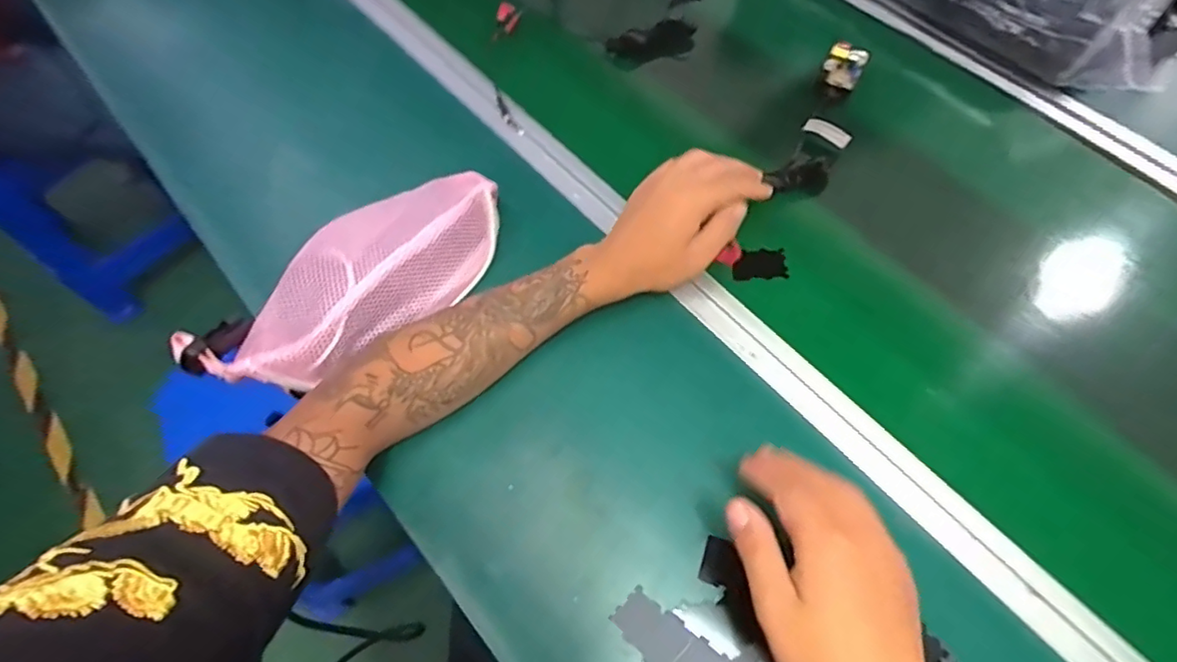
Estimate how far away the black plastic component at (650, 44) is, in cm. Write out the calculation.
Endpoints: (605, 51), (697, 29)
Real span ~ 11.2 cm
Apparent span = sqrt((697 - 605)**2 + (51 - 29)**2) = 95 px
Focal length ~ 600 px
Distance = focal length * real span / apparent span = 600 * 11.2 / 95 = 70.7 cm
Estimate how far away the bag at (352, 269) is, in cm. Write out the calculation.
Endpoints: (183, 370), (496, 184)
Real span ~ 31.7 cm
Apparent span = sqrt((496 - 183)**2 + (370 - 184)**2) = 364 px
Distance = focal length * real span / apparent span = 600 * 31.7 / 364 = 52.3 cm
